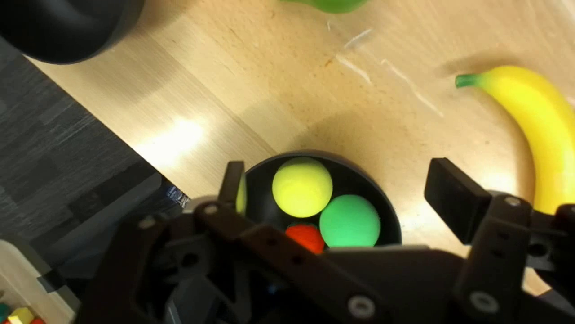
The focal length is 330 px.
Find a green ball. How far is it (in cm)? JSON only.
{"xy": [351, 221], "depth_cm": 31.2}
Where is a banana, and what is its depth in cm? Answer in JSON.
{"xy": [539, 130], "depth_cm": 26.6}
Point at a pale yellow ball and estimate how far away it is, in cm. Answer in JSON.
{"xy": [302, 187], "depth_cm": 30.0}
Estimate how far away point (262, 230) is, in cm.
9.6
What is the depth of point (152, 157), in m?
0.392
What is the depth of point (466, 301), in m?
0.070
